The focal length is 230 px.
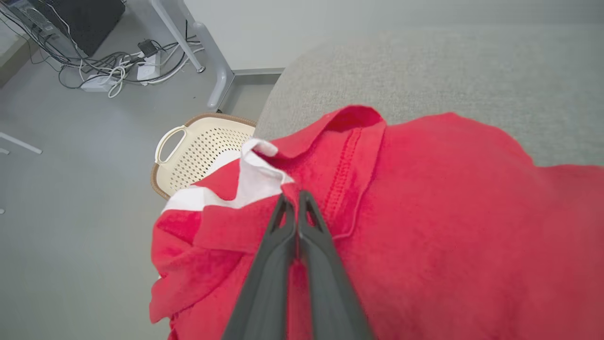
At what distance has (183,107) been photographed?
898 millimetres

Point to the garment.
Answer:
[424,213]

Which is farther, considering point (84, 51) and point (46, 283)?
point (84, 51)

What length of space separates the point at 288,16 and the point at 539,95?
571mm

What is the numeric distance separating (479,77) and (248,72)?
736 millimetres

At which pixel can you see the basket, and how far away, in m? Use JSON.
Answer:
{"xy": [203, 146], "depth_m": 0.638}

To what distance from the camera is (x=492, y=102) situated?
176 millimetres

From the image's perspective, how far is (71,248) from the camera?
0.73m

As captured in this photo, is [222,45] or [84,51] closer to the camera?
[222,45]

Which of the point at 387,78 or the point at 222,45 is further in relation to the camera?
the point at 222,45

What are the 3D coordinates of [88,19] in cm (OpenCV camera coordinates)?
(-108.6, -82.6, 109.7)

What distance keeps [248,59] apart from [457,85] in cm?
68.7

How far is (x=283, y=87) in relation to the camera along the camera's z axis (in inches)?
10.33

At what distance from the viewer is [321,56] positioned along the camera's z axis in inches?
10.53

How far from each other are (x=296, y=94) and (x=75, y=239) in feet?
3.10

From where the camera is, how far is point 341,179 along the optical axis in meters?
0.12

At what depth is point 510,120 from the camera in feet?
0.54

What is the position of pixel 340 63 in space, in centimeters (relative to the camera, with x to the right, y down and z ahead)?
(4.3, -12.9, 25.0)

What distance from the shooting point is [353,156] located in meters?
0.13
